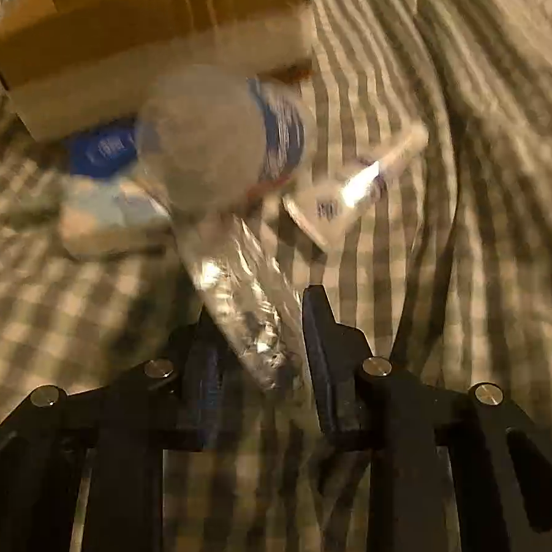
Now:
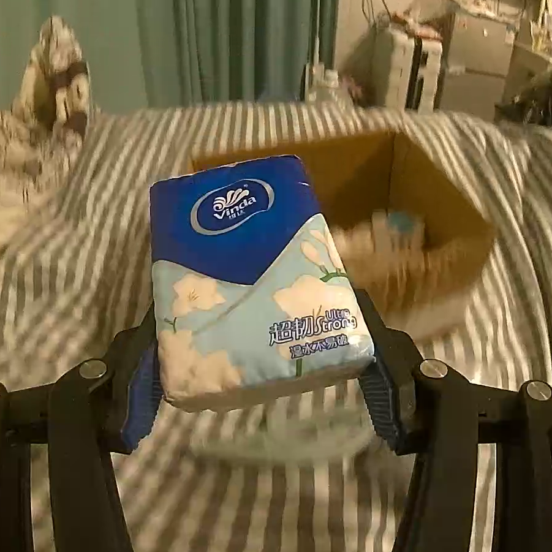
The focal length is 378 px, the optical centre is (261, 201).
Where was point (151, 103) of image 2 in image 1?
hidden
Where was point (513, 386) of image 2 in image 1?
[387, 133]
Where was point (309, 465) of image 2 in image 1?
hidden
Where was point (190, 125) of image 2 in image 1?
out of view
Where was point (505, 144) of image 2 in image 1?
out of view
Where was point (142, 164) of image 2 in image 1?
hidden
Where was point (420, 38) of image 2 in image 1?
out of view
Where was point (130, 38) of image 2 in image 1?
out of view
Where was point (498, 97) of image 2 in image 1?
out of view
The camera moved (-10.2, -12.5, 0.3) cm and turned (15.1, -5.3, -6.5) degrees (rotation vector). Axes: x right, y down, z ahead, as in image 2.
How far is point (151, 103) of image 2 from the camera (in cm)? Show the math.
Match in image 1: hidden, so can't triangulate
Depth by eye ≈ 169.1 cm
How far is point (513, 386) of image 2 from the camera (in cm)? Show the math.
Match in image 1: (387, 133)
Lens distortion: too large to triangulate
Depth by eye ≈ 23.5 cm
